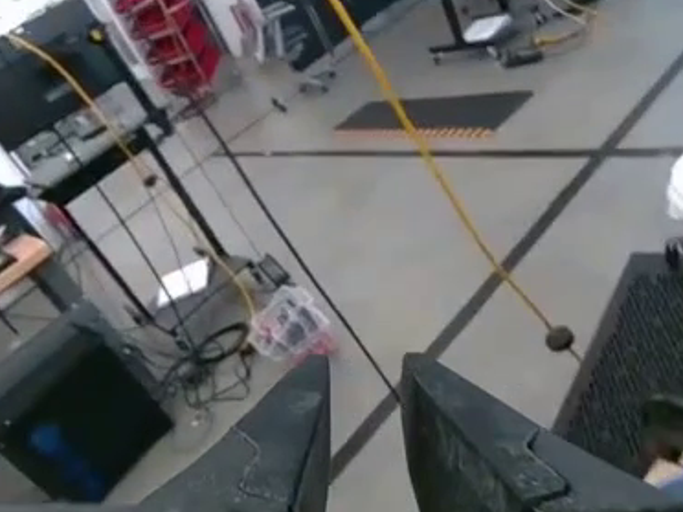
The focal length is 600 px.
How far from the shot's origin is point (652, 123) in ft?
8.520

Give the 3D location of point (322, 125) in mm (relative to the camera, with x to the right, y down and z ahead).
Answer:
(-152, -984, 4547)

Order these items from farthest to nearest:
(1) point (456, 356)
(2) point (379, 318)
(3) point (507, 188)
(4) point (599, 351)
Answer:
(3) point (507, 188)
(2) point (379, 318)
(1) point (456, 356)
(4) point (599, 351)

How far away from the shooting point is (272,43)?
18.246ft

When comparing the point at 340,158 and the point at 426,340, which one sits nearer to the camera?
the point at 426,340

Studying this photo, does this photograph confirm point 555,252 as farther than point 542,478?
Yes

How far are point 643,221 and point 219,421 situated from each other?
1711mm

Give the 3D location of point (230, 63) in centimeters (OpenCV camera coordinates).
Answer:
(-114.2, -196.5, 610.6)

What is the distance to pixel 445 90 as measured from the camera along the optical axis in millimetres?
3979

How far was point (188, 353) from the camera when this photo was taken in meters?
2.624

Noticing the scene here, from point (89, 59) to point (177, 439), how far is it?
5.070 ft

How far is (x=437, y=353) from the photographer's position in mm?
2045

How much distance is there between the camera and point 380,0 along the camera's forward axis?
5.485m

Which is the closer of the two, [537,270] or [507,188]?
[537,270]

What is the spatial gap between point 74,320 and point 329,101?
335.0 cm

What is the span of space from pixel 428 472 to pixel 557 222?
2.388 m

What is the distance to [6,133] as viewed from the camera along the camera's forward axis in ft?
7.666

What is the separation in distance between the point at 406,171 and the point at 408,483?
1974mm

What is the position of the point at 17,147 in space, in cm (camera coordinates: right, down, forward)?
(-131.6, -43.9, 237.2)

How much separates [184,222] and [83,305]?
1.364m

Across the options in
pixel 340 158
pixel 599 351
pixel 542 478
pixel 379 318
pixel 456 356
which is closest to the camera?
pixel 542 478

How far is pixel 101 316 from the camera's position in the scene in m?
2.316

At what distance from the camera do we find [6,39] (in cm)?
226.0
